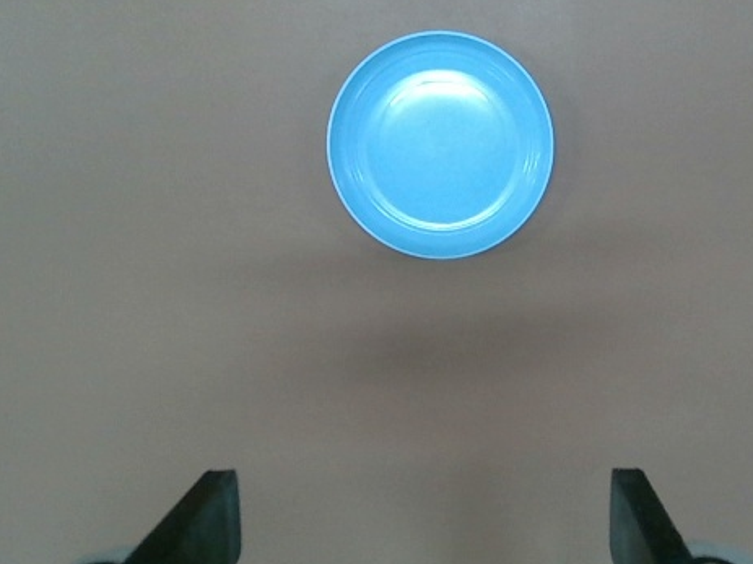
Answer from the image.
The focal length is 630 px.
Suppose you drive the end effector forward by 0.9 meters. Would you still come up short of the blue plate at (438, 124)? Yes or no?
No
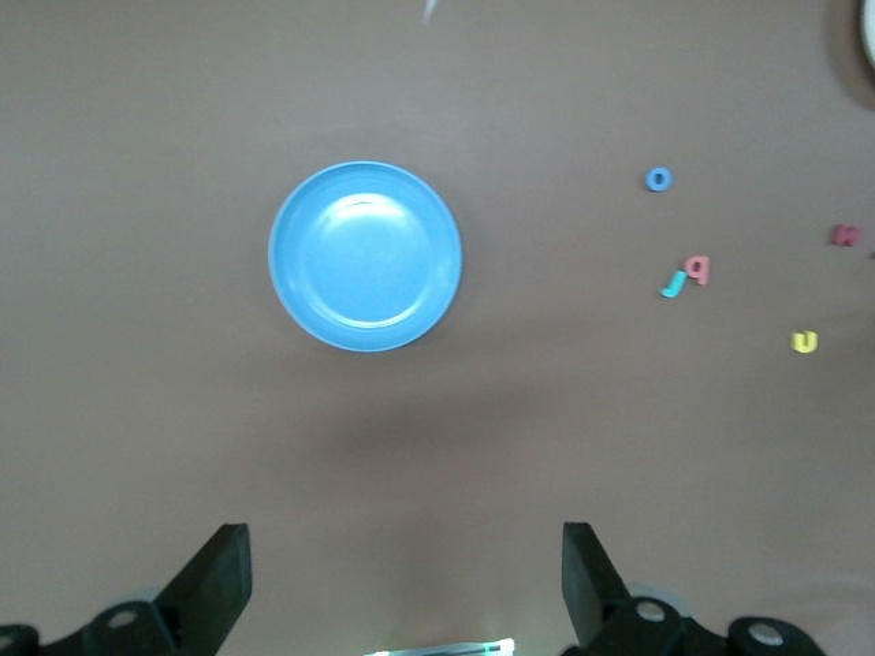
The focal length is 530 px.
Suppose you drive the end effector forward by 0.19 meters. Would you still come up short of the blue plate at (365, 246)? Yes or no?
Yes
